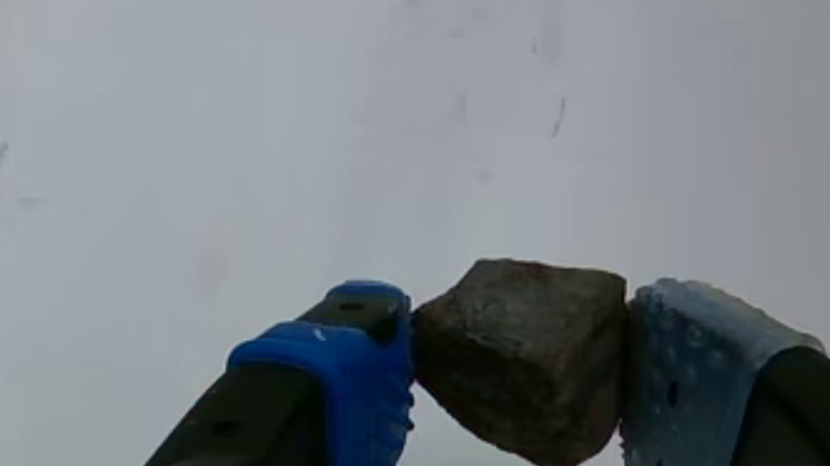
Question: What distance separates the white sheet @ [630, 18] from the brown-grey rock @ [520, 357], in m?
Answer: Around 0.10 m.

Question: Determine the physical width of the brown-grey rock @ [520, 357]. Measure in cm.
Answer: Approximately 3 cm.

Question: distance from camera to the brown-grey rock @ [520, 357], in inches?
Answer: About 5 in.

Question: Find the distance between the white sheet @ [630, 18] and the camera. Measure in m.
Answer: It's roughly 0.19 m from the lens.

